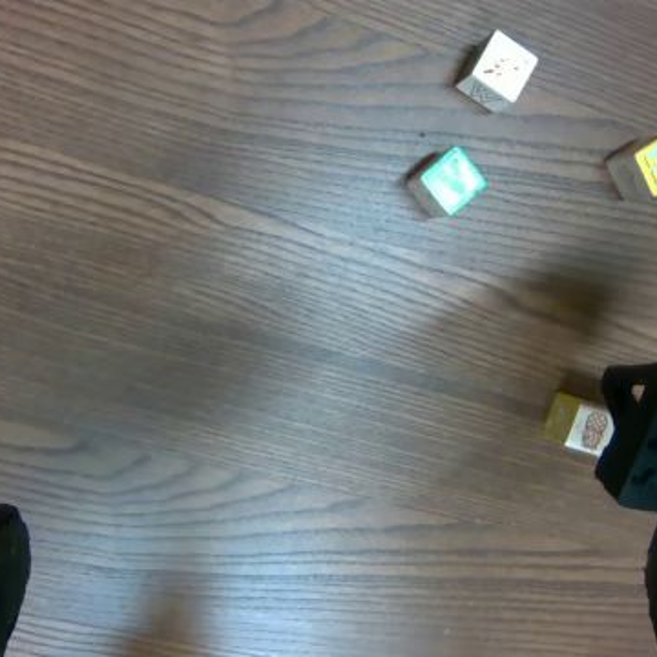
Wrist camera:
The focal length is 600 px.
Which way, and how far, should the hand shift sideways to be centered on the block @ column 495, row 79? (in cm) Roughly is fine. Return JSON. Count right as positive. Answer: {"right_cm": 9}
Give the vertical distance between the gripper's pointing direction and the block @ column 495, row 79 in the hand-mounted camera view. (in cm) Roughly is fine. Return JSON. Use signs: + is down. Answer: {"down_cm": -5}
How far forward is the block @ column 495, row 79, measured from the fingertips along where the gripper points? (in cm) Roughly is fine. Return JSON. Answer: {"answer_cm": 30}
